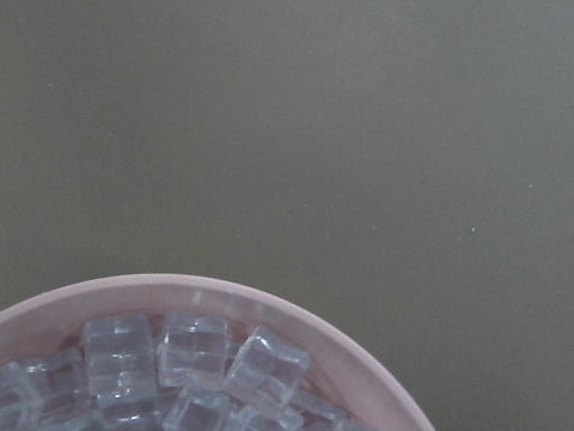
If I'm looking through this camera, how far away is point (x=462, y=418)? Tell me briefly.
Its depth is about 27.4 cm.
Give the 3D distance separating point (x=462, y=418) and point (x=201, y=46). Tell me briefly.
I'd say 23.6 cm.
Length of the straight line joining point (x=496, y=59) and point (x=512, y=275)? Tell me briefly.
Somewhere around 12.4 cm.
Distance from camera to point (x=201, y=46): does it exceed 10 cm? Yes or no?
Yes.
